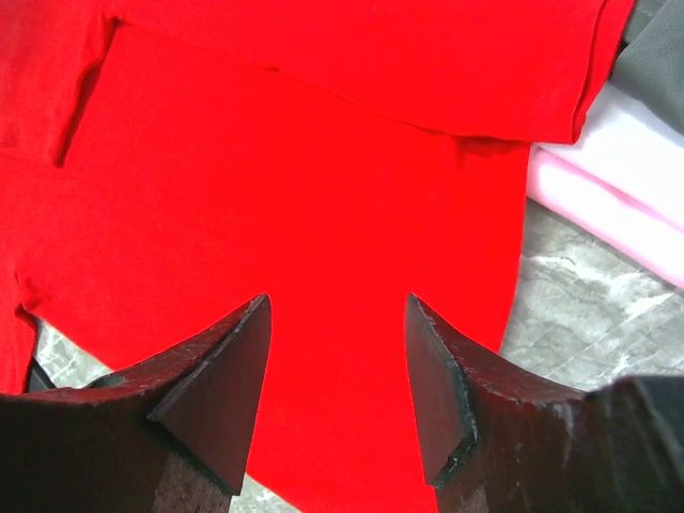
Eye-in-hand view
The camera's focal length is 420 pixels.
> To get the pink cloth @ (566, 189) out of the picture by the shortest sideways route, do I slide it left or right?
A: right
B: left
A
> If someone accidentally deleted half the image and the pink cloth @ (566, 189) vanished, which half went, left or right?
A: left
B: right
B
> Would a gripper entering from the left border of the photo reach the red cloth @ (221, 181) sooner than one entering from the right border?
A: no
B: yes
B
